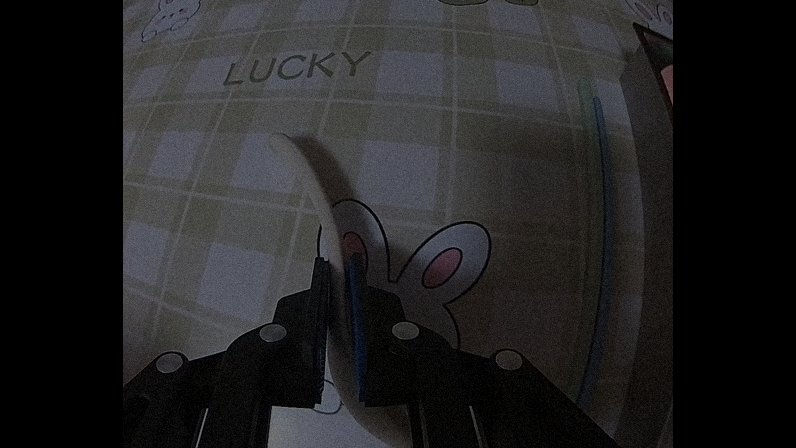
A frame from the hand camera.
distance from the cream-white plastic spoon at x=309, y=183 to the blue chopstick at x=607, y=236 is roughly fourteen centimetres
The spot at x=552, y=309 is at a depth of thirteen centimetres.
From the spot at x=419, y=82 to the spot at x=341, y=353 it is fourteen centimetres.
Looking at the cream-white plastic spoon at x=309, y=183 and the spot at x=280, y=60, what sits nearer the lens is the cream-white plastic spoon at x=309, y=183.
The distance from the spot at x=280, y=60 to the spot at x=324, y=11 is five centimetres.
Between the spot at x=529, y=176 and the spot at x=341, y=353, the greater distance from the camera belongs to the spot at x=529, y=176.
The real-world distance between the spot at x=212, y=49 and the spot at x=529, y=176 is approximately twenty-two centimetres.
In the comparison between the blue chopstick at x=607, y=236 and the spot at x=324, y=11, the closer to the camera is the blue chopstick at x=607, y=236.
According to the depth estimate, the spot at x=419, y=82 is sixteen centimetres from the camera.
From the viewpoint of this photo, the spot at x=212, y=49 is eighteen centimetres away.
